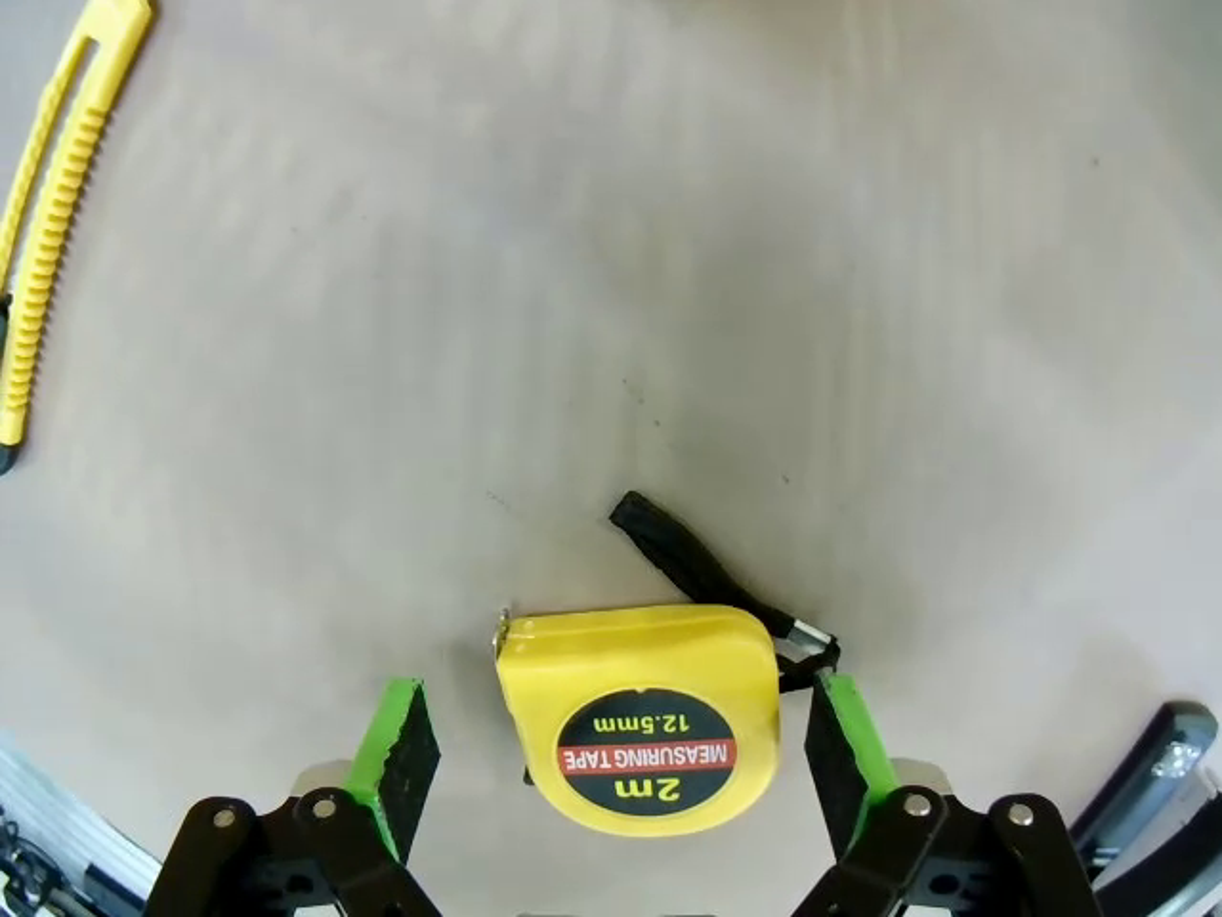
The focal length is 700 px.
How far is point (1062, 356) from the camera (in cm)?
13.0
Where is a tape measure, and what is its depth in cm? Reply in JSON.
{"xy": [646, 707], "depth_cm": 13.9}
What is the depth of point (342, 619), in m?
0.160
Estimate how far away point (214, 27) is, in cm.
11.2
